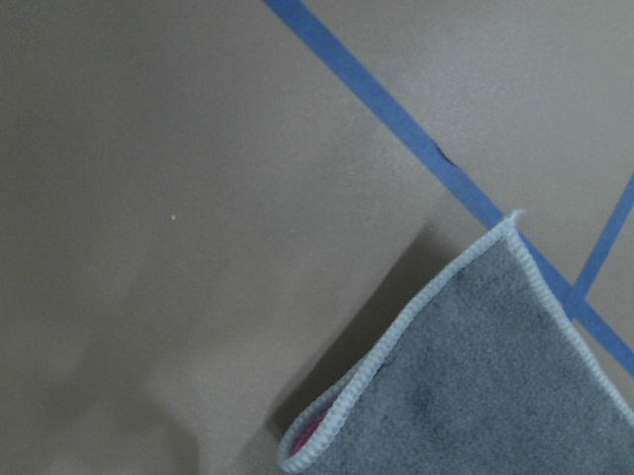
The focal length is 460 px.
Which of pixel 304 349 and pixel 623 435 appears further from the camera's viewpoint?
pixel 623 435

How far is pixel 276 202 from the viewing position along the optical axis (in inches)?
6.17

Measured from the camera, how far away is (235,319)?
0.154 m

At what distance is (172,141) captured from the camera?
0.470 ft

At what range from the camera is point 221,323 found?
152 millimetres

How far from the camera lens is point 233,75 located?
0.490 ft

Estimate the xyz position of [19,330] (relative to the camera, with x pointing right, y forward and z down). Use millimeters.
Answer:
(-85, 130, 26)

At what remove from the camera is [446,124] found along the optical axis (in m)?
0.181

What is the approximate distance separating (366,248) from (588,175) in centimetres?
12.1

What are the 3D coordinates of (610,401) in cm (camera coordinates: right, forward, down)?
(13.6, 21.1, 7.5)

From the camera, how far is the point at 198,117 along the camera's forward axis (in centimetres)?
14.6

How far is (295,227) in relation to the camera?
6.29 inches

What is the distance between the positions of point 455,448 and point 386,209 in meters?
0.098

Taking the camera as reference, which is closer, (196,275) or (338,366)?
(196,275)

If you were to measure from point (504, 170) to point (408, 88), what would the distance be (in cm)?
5.6

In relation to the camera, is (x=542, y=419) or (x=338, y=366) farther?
(x=542, y=419)

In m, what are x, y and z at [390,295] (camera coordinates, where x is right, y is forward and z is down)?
(0.028, 0.175, 0.021)

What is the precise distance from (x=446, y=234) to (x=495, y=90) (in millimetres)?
64

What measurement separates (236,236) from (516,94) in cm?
13.3

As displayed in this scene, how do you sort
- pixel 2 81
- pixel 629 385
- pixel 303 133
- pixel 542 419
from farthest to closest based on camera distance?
pixel 629 385 → pixel 542 419 → pixel 303 133 → pixel 2 81

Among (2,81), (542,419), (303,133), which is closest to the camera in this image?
(2,81)

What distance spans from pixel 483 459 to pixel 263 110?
161 millimetres

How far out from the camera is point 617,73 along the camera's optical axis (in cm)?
21.7
